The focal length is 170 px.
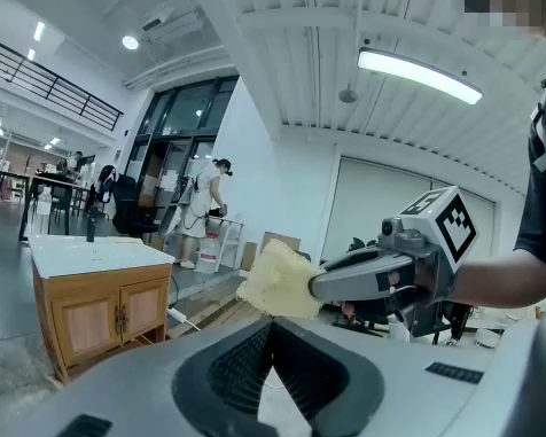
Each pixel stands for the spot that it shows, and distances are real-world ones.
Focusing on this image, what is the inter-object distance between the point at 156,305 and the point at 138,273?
0.243 metres

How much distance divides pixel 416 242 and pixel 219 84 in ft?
18.547

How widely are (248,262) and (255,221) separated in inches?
27.55

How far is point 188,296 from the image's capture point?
1.534m

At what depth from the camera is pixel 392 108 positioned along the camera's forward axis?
1.806m

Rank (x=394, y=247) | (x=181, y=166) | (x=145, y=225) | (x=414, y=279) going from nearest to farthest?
(x=414, y=279)
(x=394, y=247)
(x=145, y=225)
(x=181, y=166)

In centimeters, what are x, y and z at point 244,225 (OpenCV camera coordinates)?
(-45.9, 10.9, 278.7)

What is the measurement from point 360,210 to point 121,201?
3459 mm

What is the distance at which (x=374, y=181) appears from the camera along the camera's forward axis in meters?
2.678

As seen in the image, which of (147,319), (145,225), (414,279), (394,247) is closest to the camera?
(414,279)

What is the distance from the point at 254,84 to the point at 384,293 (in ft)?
8.108

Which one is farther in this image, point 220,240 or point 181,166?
point 181,166

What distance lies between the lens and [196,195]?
2.102m

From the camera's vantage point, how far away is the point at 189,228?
204.9cm

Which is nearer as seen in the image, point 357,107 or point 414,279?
point 414,279

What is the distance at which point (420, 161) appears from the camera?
2416 millimetres

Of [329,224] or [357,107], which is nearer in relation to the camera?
[357,107]

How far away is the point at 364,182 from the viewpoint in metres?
2.710

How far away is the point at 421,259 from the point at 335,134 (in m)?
3.143

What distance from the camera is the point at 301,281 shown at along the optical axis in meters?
0.171

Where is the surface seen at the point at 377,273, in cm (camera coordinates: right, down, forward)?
(10.0, 5.1, 14.4)

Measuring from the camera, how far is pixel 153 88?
4.377 metres

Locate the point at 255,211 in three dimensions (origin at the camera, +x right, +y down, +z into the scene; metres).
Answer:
(-0.307, -0.122, 2.967)
